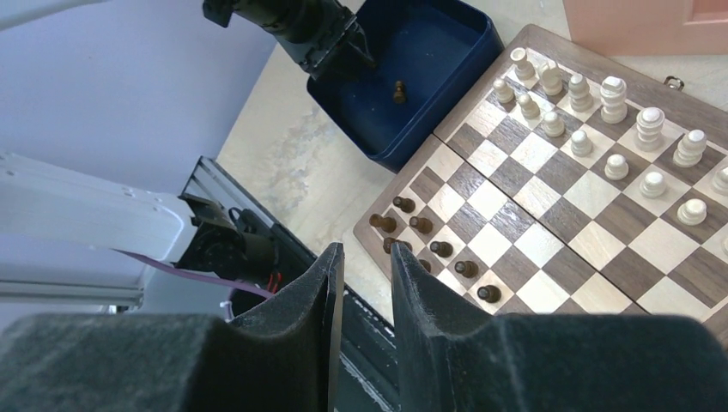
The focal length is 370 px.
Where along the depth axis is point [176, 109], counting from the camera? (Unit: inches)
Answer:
24.7 in
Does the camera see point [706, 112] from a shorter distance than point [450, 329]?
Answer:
Nope
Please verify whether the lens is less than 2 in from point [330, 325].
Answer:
Nope
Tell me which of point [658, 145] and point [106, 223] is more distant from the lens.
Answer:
Point [106, 223]
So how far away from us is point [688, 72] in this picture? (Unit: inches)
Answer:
12.0 in
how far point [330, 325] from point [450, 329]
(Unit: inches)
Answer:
1.8 in
